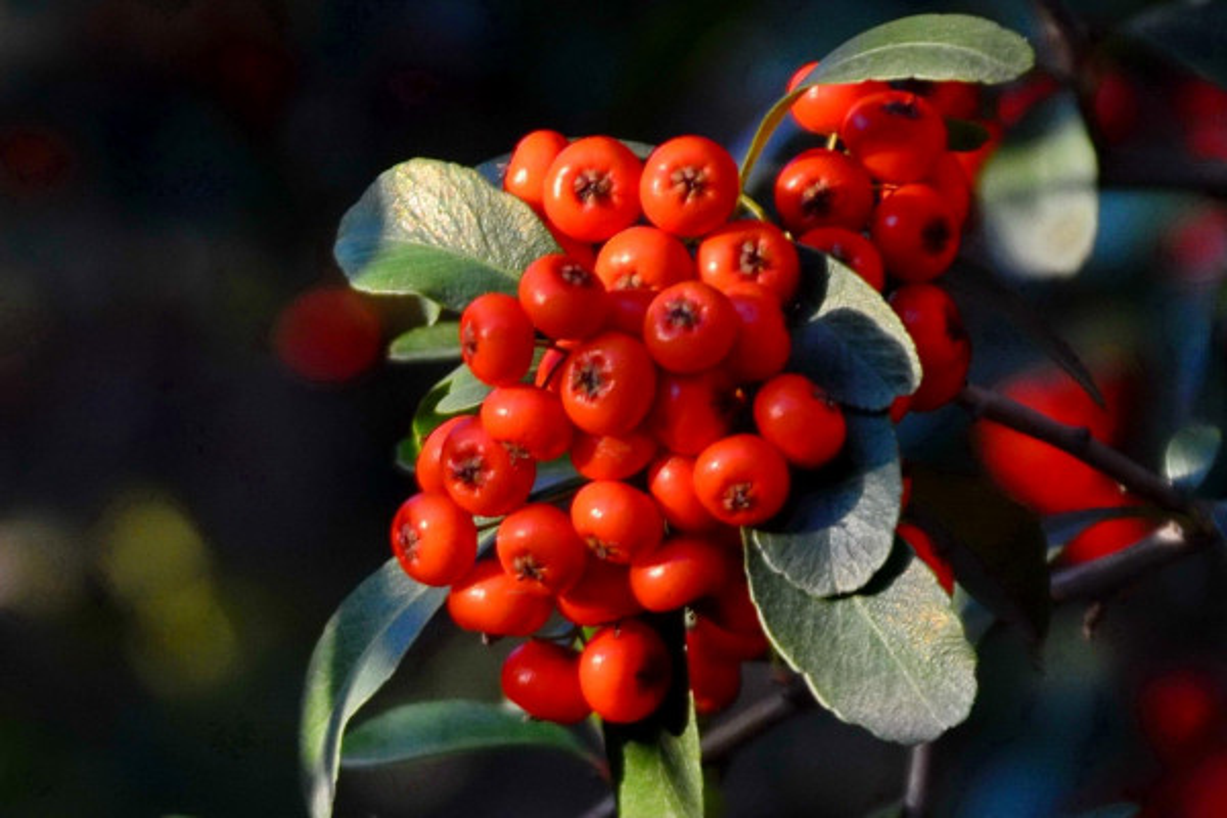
Input: Using depth, how far is the orange-red fruit at pixel x=594, y=189 from the branch at pixel x=1074, y=444 (mm)? No need to be exact.
Output: About 46 mm, straight-line.
Input: Using depth, how far is the pale green leaf underside at pixel x=874, y=649 from the surface at x=1005, y=346 (mm)? No need to be exact.
Output: About 52 mm, straight-line.
Input: Using depth, how far is the surface at x=904, y=669 from the surface at x=767, y=3 (mm)? No need to be exact.
Output: About 92 mm, straight-line.
Input: Looking at this photo, what's the depth of the branch at pixel x=1074, y=444 (mm)? No need to be exact.
Output: Looks like 182 mm.
Input: Give the depth of the orange-red fruit at pixel x=594, y=189 relative to the camera. Report lengths in mm. No need to be exact.
Output: Maybe 164 mm.
